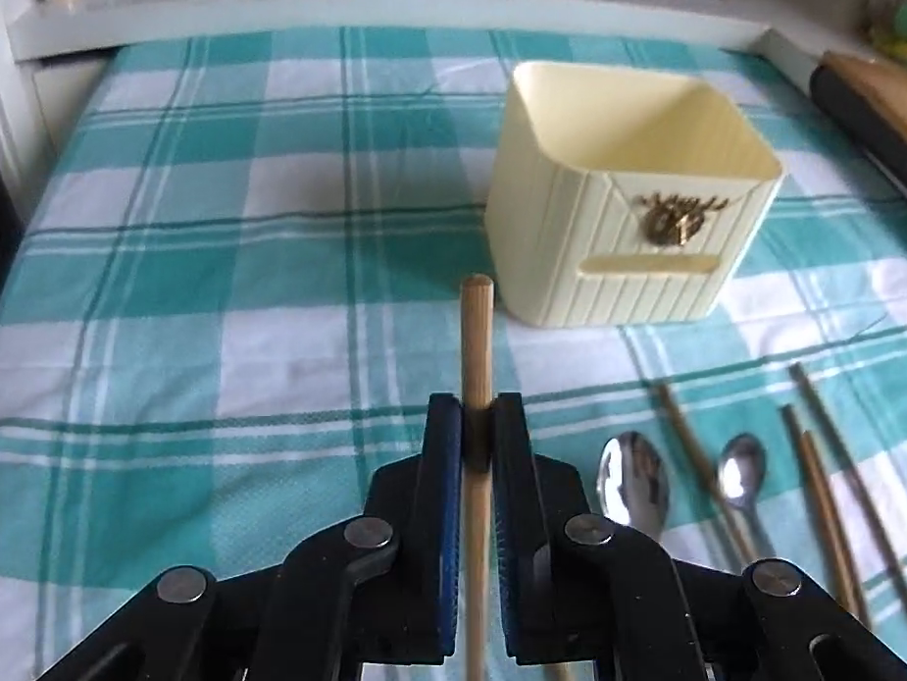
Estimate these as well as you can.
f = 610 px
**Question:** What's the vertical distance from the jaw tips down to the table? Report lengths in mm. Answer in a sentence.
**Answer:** The tips are 180 millimeters up.

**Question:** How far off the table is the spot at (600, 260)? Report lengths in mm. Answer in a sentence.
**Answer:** Its height is 59 millimeters.

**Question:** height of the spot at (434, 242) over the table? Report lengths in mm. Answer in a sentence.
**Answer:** It's 0 millimeters up.

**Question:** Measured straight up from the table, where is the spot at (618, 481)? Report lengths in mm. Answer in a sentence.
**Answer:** It's 16 millimeters up.

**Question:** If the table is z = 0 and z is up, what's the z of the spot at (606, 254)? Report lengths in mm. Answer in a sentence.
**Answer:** Its height is 66 millimeters.

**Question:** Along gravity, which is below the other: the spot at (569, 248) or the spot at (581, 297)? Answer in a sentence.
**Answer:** The spot at (581, 297) is lower.

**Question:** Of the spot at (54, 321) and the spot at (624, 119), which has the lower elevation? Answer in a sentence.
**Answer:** It's the spot at (54, 321).

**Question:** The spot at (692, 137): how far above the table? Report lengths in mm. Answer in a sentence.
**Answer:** Its height is 82 millimeters.

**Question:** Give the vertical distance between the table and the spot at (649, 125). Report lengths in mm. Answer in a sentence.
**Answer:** It's 81 millimeters up.

